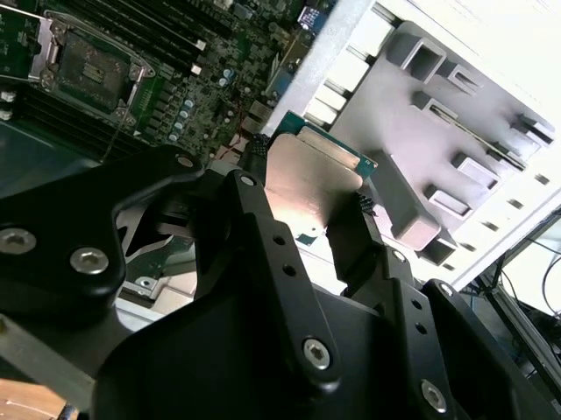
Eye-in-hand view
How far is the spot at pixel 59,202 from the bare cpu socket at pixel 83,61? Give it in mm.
318 mm
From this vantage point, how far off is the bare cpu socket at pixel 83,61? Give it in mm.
324 mm
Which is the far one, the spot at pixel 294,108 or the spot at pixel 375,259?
the spot at pixel 294,108
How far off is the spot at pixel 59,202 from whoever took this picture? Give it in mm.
73 mm
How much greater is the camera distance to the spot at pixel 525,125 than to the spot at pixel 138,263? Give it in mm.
68 mm
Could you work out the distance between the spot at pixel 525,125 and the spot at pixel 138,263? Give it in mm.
404 mm
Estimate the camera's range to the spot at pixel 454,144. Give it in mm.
386 mm
